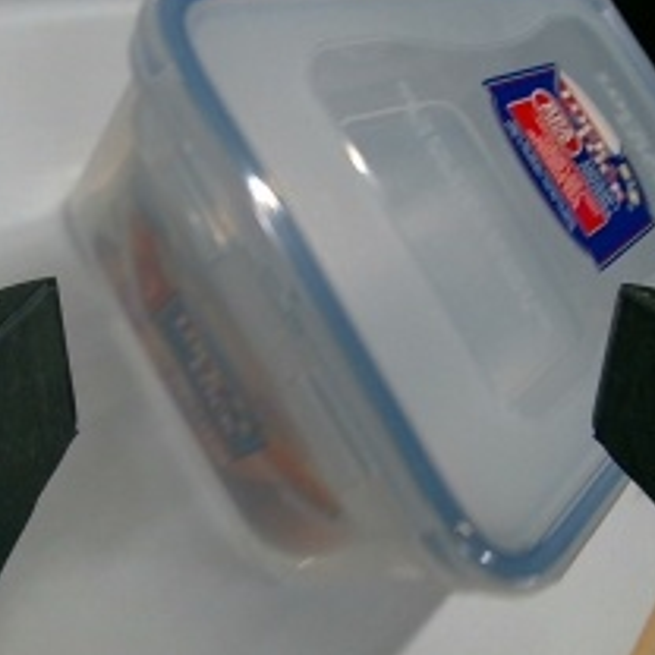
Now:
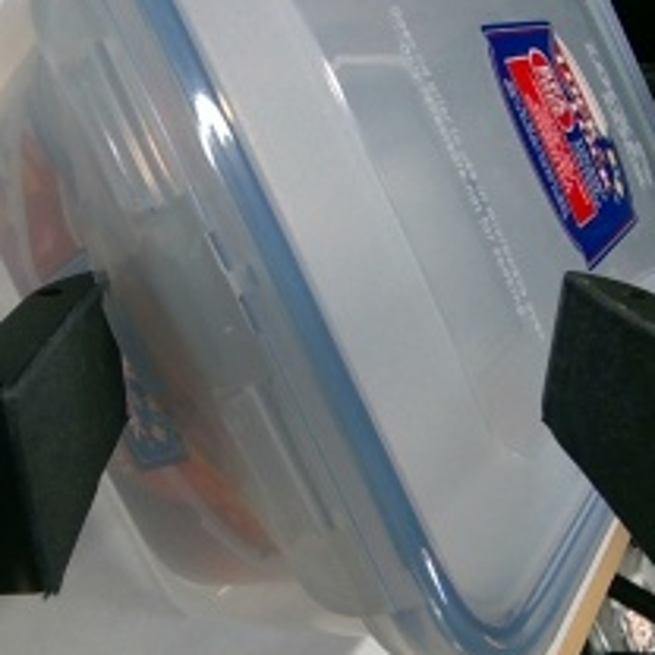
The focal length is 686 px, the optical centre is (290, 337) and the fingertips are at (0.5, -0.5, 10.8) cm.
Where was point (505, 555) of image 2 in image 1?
[520, 498]
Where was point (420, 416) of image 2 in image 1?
[437, 392]
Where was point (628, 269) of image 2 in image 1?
[646, 267]
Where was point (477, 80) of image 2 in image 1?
[479, 126]
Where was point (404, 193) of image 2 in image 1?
[419, 225]
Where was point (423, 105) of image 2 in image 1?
[428, 155]
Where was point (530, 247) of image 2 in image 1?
[535, 256]
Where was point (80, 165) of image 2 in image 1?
[171, 230]
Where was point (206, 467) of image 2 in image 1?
[281, 448]
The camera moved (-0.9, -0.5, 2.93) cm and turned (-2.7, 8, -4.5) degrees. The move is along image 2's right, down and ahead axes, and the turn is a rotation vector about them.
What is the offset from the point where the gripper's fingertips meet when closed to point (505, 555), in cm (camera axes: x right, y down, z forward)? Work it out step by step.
Same point in image 1: (520, 498)
Lens distortion: small
Without the rotation = (520, 498) rotated by (2.7, -8, 4.5) degrees = (405, 472)
Parallax in x = 405 - 505 = -100 px
Pixels from centre = 405 - 290 = 115 px
Depth = (focal length · move right - pixels from centre · move ahead) / parallax = (686 · (-0.9) - 115 · 2.93) / (-100) = (-617.4 - 336.95) / (-100) = -954.35 / (-100) = 9.5 cm
Right of the camera = (x - centre x) · depth / focal length = (505 - 290) · 9.5 / 686 = 3.0 cm
Down from the camera = (y - centre y) · depth / focal length = (555 - 337) · 9.5 / 686 = 3.0 cm
Offset = (right, down, depth) - fingertips = (3.0, 3.0, 9.5) - (0.5, -0.5, 10.8) = (2.5, 3.5, -1.3) cm
Is that point where the fingertips would close? no
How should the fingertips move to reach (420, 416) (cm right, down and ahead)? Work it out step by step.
Same point in image 1: (437, 392)
Lens distortion: small
Without the rotation = (437, 392) rotated by (2.7, -8, 4.5) degrees = (336, 366)
Parallax in x = 336 - 420 = -84 px
Pixels from centre = 336 - 290 = 46 px
Depth = (focal length · move right - pixels from centre · move ahead) / parallax = (686 · (-0.9) - 46 · 2.93) / (-84) = (-617.4 - 134.78) / (-84) = -752.18 / (-84) = 9.0 cm
Right of the camera = (x - centre x) · depth / focal length = (420 - 290) · 9.0 / 686 = 1.7 cm
Down from the camera = (y - centre y) · depth / focal length = (416 - 337) · 9.0 / 686 = 1.0 cm
Offset = (right, down, depth) - fingertips = (1.7, 1.0, 9.0) - (0.5, -0.5, 10.8) = (1.2, 1.5, -1.8) cm
Is that point where the fingertips would close? yes
